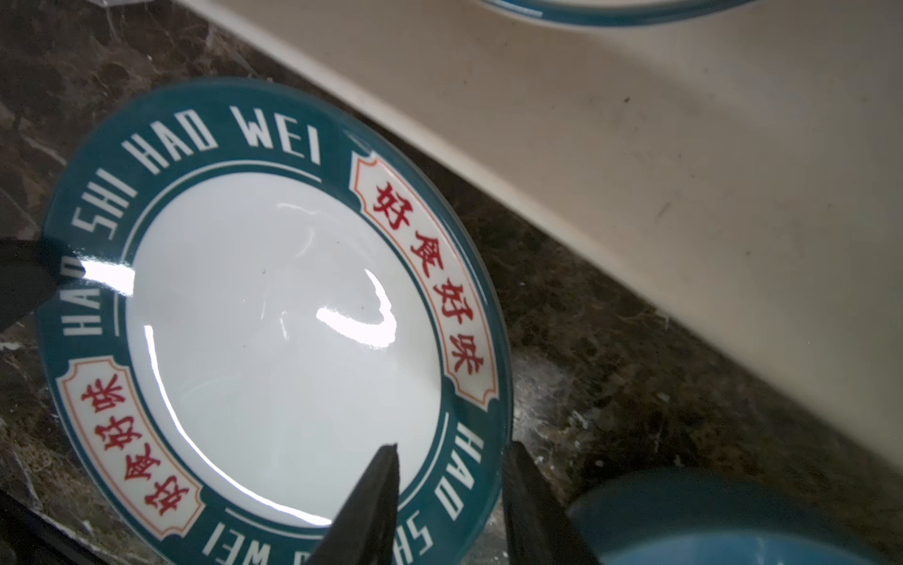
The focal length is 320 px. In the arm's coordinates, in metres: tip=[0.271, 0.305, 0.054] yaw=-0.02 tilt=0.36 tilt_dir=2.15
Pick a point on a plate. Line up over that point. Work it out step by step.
Plate: pixel (271, 326)
Spot straight below the gripper: (460, 416)
Offset right in the picture ~ -0.082 m
Offset up in the picture ~ 0.025 m
Picture right, in the arm's axes = (cos(yaw), sin(yaw)) = (cos(-0.02), sin(-0.02)) = (1.000, -0.020)
Picture up, in the arm's axes = (-sin(yaw), cos(yaw)) = (0.020, 1.000)
Move = offset right * picture right + offset up * picture up = -0.082 * (1.000, -0.020) + 0.025 * (0.020, 1.000) = (-0.082, 0.027) m
New position = tip + move = (0.271, 0.305) + (-0.082, 0.027) = (0.189, 0.332) m
Distance to move = sqrt((-0.082)**2 + 0.027**2) = 0.086 m
Lined up before the move (within 0.02 m)? 0.086 >= 0.02, so no
